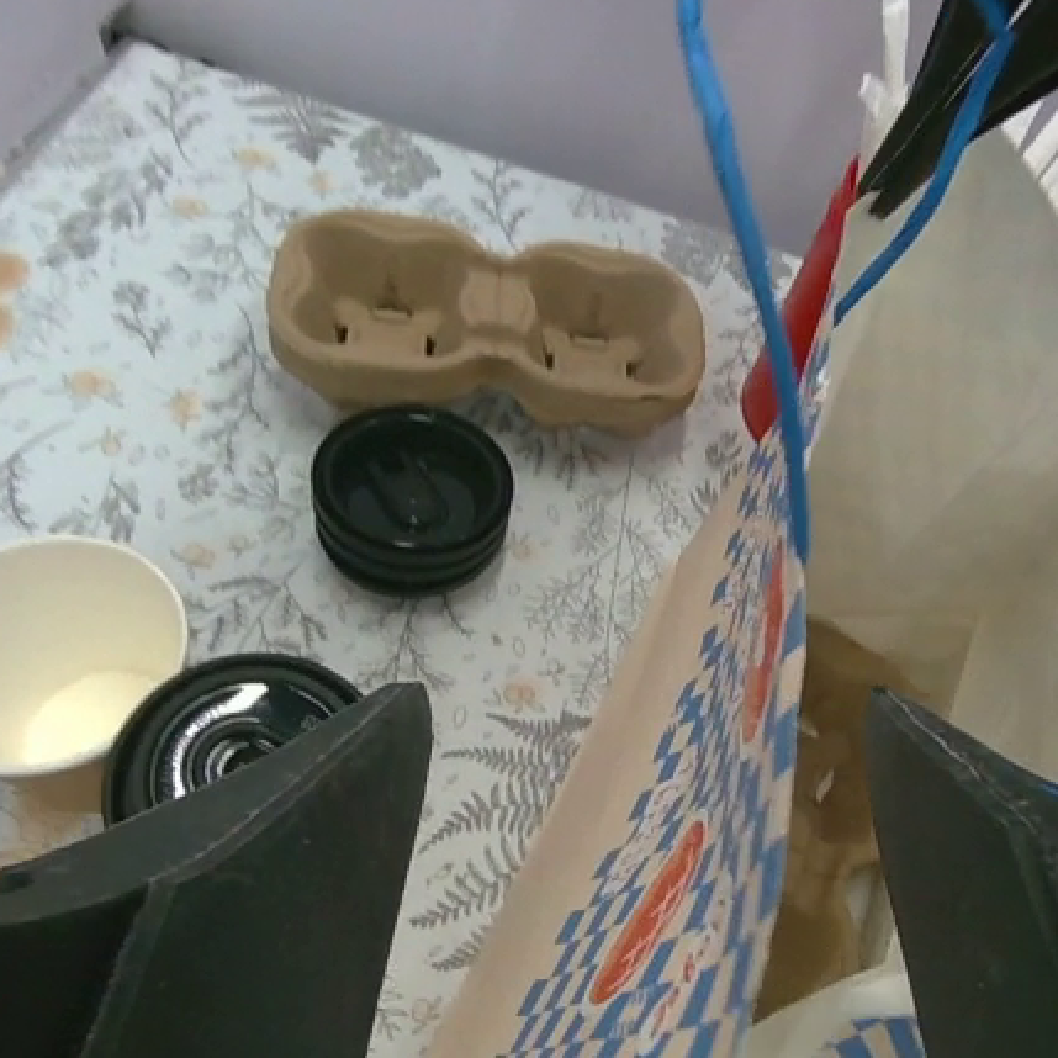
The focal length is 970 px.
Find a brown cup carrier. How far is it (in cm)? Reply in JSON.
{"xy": [390, 311], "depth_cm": 51.4}
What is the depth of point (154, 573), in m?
0.342
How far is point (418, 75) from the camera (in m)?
0.638
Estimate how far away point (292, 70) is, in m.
0.649
